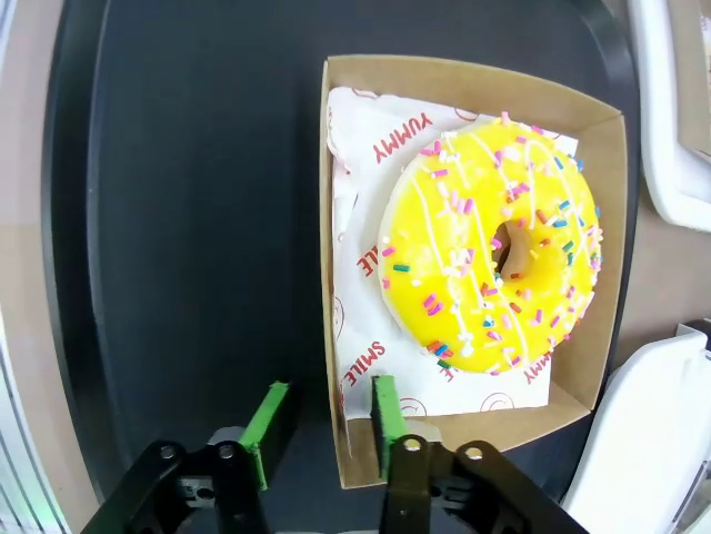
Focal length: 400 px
> I'd like the distance from the camera to the spot at (579, 324). Give it in centimetres.
15.6 centimetres
> Which one is closer to the lens, the spot at (132, 508) or the spot at (246, 323), in this image?
The spot at (132, 508)
> The spot at (132, 508) and the spot at (244, 405): distance? Give it in centimetres.
8.3 centimetres
> Which of the spot at (388, 433) and the spot at (244, 405) is at the greater distance from the camera?
The spot at (244, 405)
> Find the distance between the spot at (516, 206) and the camera. Give it in centimetres.
12.1 centimetres
> Calculate the distance from the spot at (579, 324) to the spot at (388, 433). Give it in centimetres.
10.4 centimetres
> Give the depth of the spot at (341, 81) relative to the camera. Give it in centimetres.
12.1 centimetres
